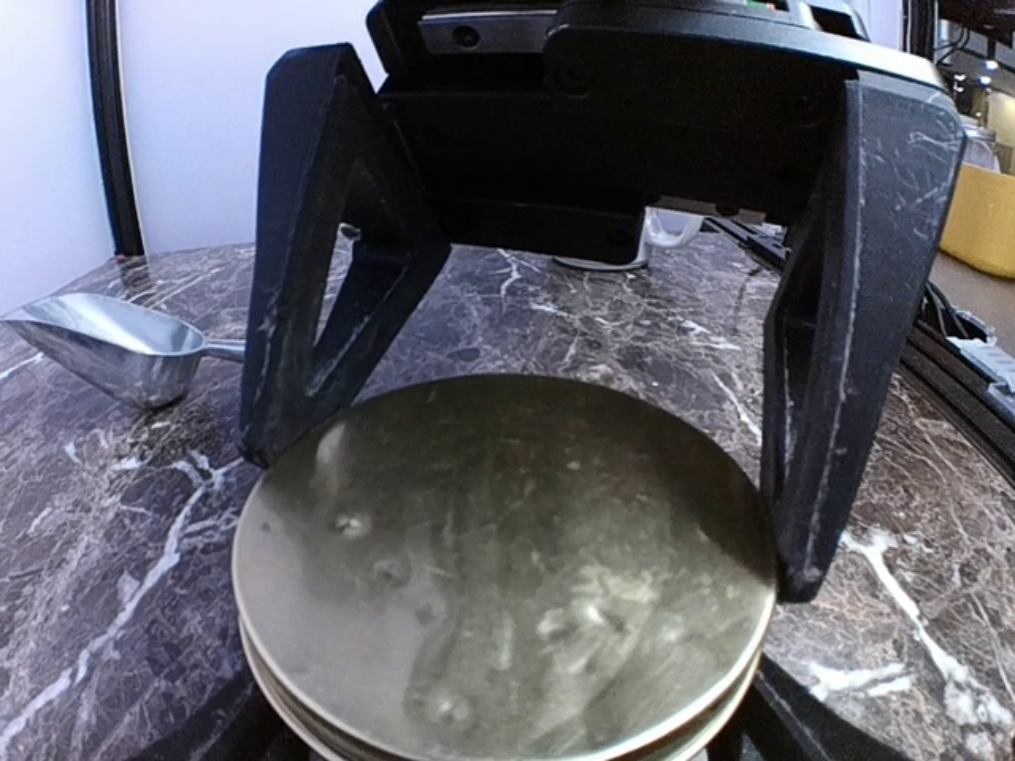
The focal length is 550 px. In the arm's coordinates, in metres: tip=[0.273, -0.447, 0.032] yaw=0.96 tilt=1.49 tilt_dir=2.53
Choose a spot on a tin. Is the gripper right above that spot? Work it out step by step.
Tin: pixel (508, 555)
Going straight down, the gripper lands at: (506, 671)
Error right in the picture ≈ 0.001 m
Error up in the picture ≈ -0.005 m (as if seen from straight overhead; perspective puts the point's pixel above the landing spot)
Picture right, in the arm's axes = (cos(yaw), sin(yaw)) = (cos(0.96), sin(0.96)) = (0.574, 0.819)
Picture up, in the arm's axes = (-sin(yaw), cos(yaw)) = (-0.819, 0.574)
Move = error right × picture right + error up × picture up = 0.001 × (0.574, 0.819) + (-0.005) × (-0.819, 0.574) = (0.005, -0.002) m
New position = tip + move = (0.273, -0.447) + (0.005, -0.002) = (0.278, -0.449) m
Length of the move = √(0.005² + (-0.002)²) = 0.005 m
Lined up (within 0.02 m)? 0.005 < 0.02, so yes
